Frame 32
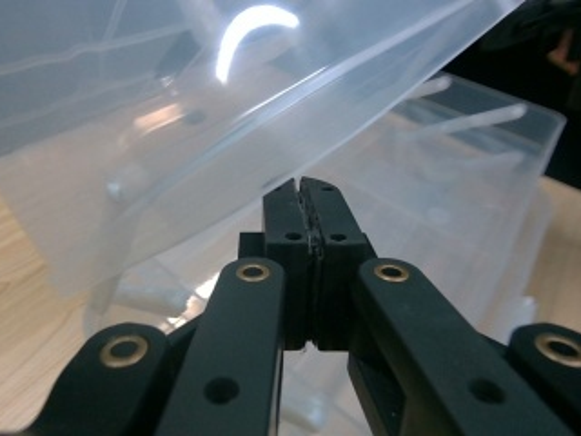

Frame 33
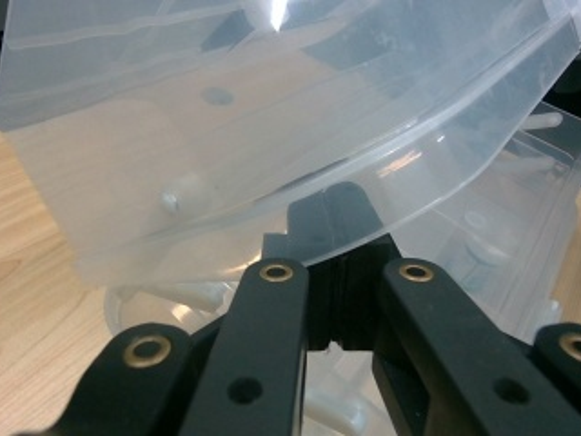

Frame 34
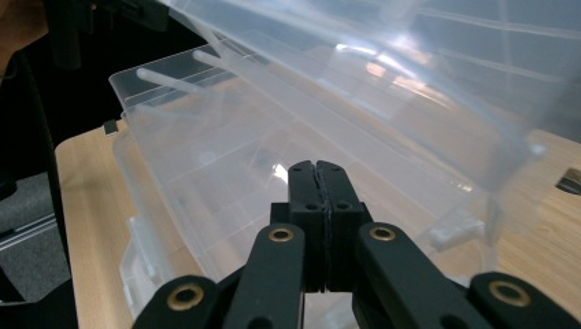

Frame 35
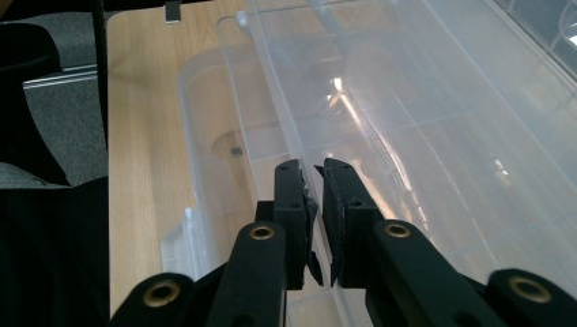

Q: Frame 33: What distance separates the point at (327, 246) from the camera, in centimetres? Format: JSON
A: {"estimate_cm": 8.8}
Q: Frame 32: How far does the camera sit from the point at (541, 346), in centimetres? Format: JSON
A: {"estimate_cm": 6.0}
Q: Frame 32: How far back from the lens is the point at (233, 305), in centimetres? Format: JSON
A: {"estimate_cm": 6.9}
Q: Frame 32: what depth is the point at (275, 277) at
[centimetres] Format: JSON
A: {"estimate_cm": 7.7}
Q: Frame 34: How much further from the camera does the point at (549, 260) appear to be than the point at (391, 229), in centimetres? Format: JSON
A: {"estimate_cm": 20.7}
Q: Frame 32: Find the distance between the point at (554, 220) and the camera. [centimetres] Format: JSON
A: {"estimate_cm": 48.2}
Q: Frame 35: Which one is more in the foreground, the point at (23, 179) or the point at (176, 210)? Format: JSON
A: {"estimate": "point at (176, 210)"}
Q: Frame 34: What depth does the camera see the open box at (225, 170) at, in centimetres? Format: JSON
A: {"estimate_cm": 29.7}
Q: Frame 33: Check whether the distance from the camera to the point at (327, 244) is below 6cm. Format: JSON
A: {"estimate": false}
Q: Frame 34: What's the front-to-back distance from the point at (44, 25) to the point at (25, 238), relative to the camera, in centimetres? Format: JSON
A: {"estimate_cm": 89.3}
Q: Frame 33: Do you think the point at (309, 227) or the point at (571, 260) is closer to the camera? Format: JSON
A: {"estimate": "point at (309, 227)"}
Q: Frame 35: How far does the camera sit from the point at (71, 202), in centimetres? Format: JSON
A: {"estimate_cm": 35.5}
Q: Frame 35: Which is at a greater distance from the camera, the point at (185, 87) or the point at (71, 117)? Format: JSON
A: {"estimate": "point at (71, 117)"}
